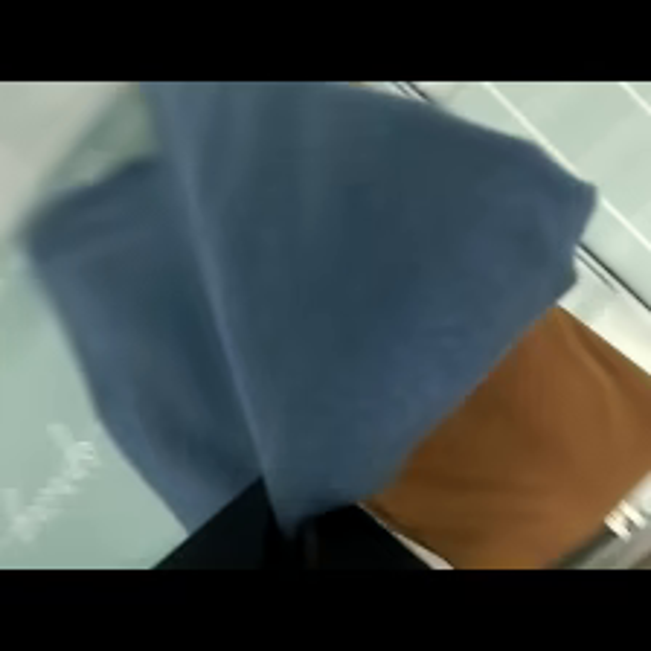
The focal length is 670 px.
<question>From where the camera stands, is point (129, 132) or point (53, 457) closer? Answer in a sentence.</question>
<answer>Comparing point (129, 132) and point (53, 457), the smaller distance from the camera belongs to point (129, 132).</answer>
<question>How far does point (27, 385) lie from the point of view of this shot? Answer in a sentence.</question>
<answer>Point (27, 385) lies at roughly 49.7 cm from the camera.</answer>
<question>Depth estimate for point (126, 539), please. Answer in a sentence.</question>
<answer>From the lens, point (126, 539) is about 52.9 cm away.</answer>
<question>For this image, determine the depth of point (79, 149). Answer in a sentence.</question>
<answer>Point (79, 149) has a depth from the camera of 44.8 cm.</answer>
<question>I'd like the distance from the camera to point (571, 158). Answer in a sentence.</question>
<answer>Point (571, 158) appears at a camera distance of 43.8 cm.</answer>
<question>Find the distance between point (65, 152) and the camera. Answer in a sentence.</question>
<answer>Looking through the camera, point (65, 152) is about 44.8 cm away.</answer>
